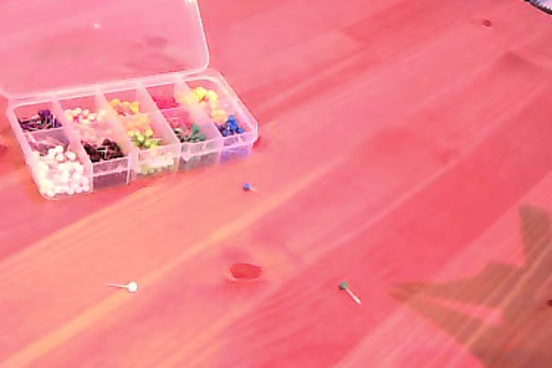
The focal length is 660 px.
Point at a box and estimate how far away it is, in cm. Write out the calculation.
Position in the image: (96, 49)
Endpoints: (1, 92), (207, 47)
Span in pixels = √((207 - 1)² + (92 - 47)²) = 211 px
Physical span ≈ 12.6 cm
Distance = focal length × physical span / span in pixels = 660 × 12.6 / 211 = 39.4 cm
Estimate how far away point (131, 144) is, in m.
0.353
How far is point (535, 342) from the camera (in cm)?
33.4
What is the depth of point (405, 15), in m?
0.537
